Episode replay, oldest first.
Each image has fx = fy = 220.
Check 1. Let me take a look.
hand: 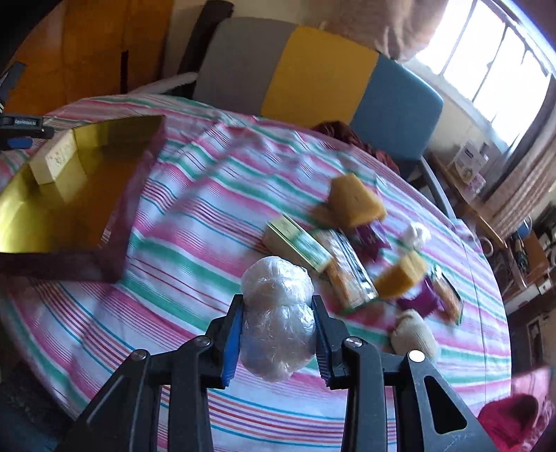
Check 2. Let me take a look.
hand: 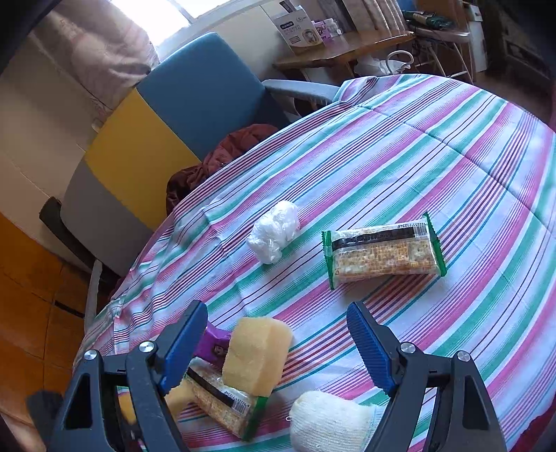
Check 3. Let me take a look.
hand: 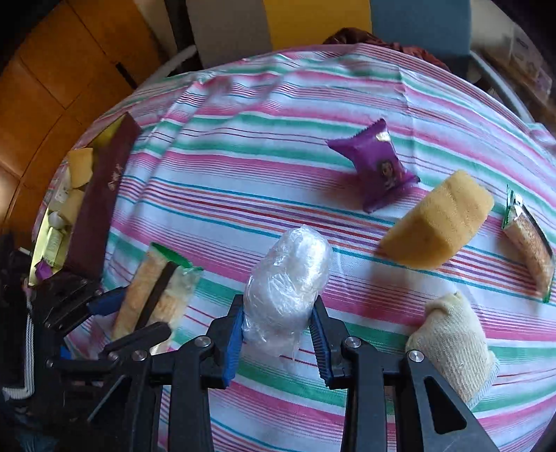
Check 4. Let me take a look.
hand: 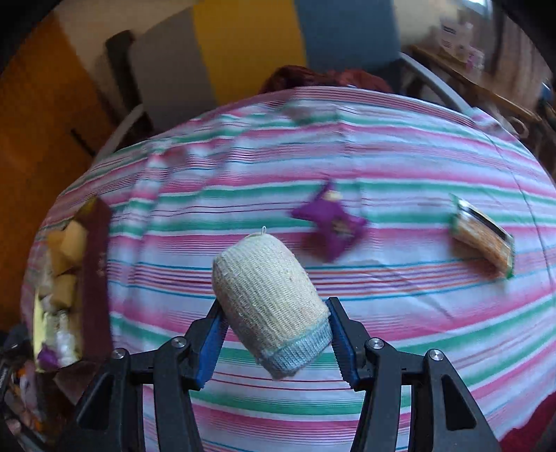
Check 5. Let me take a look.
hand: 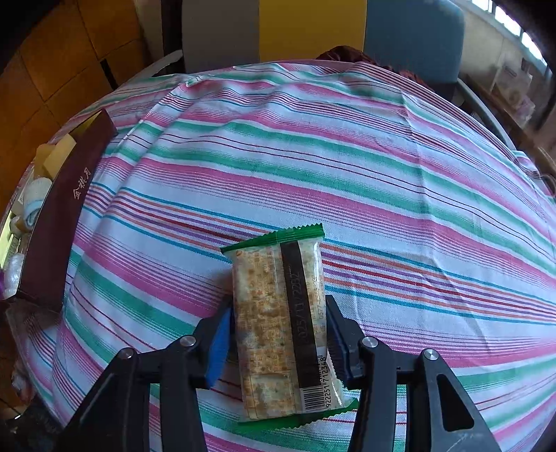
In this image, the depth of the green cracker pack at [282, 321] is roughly 9.4 cm.
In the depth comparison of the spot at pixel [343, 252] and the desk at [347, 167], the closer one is the spot at pixel [343, 252].
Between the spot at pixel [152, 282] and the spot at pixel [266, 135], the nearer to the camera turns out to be the spot at pixel [152, 282].
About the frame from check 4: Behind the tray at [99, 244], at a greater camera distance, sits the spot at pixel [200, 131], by 10.7 cm.
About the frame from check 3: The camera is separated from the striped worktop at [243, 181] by 19.1 cm.
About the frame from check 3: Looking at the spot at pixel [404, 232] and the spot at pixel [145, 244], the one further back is the spot at pixel [145, 244].
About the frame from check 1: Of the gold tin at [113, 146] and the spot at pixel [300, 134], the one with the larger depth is the spot at pixel [300, 134].
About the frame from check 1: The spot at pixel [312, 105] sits 81.2 cm from the camera.
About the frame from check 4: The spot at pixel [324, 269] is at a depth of 19.4 cm.
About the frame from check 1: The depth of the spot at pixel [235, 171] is 30.7 cm.
